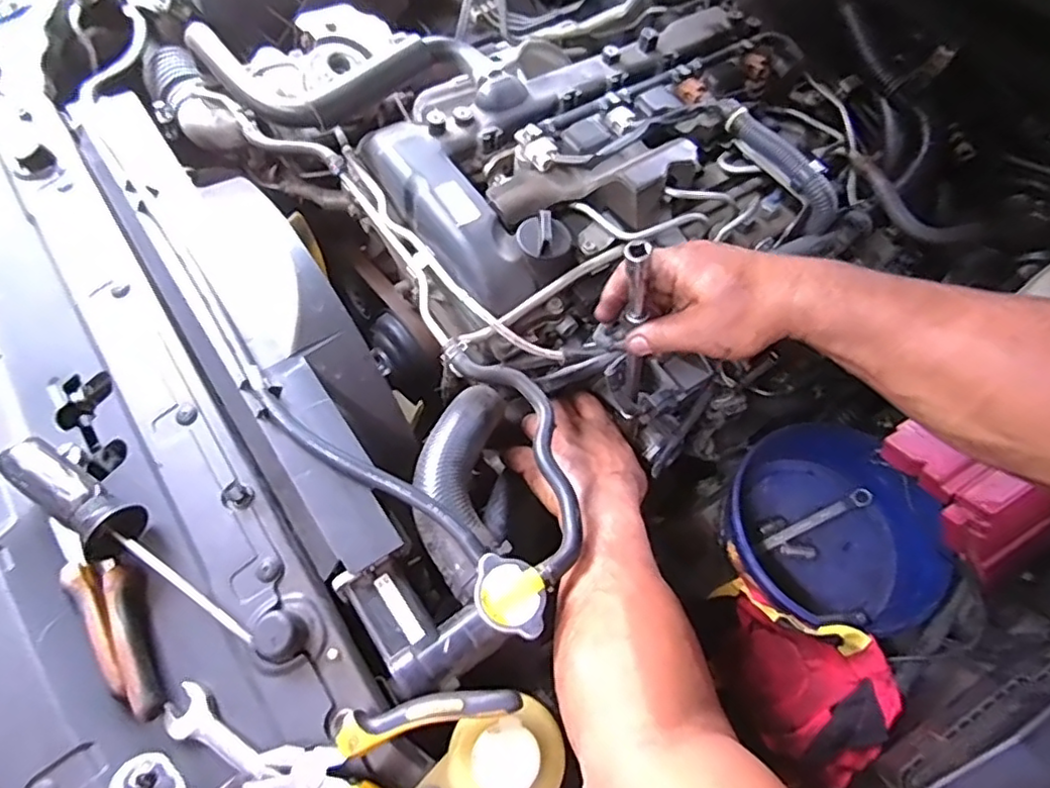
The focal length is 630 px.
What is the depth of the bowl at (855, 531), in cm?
61.0
